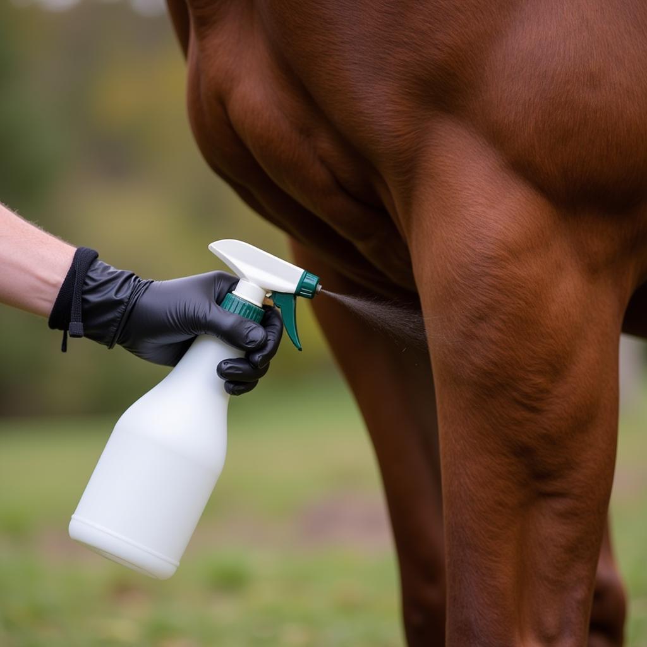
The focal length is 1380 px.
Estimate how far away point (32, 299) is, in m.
1.147
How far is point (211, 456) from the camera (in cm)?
110.7
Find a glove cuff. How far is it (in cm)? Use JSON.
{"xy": [95, 299], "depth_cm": 114.7}
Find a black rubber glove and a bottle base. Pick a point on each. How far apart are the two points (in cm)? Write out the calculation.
Black rubber glove: pixel (174, 320), depth: about 112.3 cm
Bottle base: pixel (122, 549), depth: about 109.4 cm
Gap across the image: about 18.6 cm
Depth gap = 112.3 - 109.4 = 2.9 cm
Total distance = sqrt(gap across the image^2 + depth gap^2) = sqrt(18.6^2 + 2.9^2) = 18.8 cm
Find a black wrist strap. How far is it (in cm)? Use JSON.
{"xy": [72, 296], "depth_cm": 114.1}
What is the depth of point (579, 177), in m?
0.969
